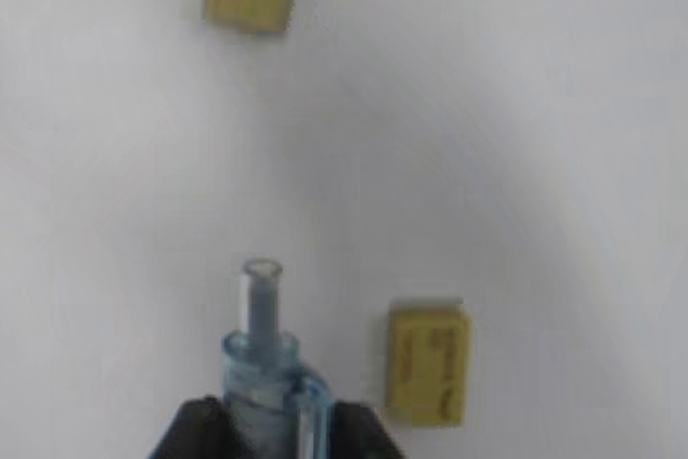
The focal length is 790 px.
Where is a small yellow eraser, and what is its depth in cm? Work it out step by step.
Pixel: (430, 335)
Opposite edges: (428, 306), (428, 425)
Span in the image = 425 - 306 = 119 px
Actual span ≈ 3.6 cm
Depth = focal length · actual span / span in the image = 790 · 3.6 / 119 = 23.9 cm
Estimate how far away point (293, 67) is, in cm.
23.4
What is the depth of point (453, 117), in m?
0.24
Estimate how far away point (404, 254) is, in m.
0.25
